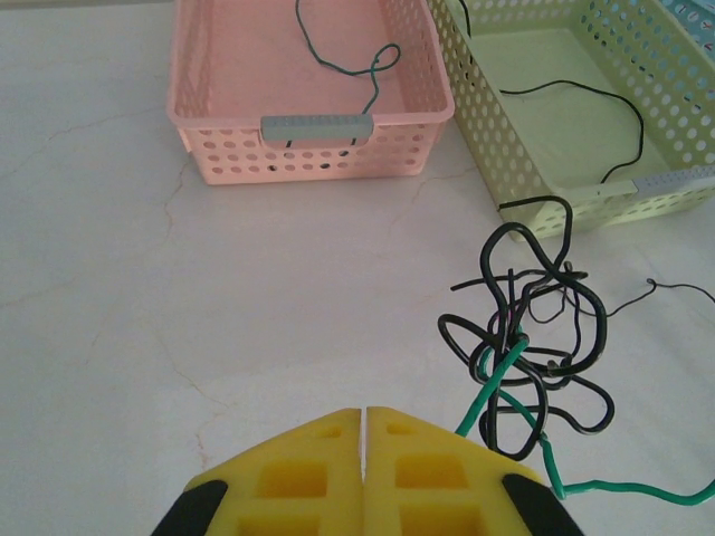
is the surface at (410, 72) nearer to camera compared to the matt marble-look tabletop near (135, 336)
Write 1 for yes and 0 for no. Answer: 0
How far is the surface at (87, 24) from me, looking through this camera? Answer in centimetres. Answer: 45.8 centimetres
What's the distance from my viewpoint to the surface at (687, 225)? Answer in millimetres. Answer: 398 millimetres
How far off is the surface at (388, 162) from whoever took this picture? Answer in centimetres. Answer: 37.1 centimetres
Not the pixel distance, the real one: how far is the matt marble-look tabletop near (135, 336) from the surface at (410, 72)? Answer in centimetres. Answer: 33.1 centimetres
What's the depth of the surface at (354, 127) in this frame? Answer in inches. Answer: 12.3 inches
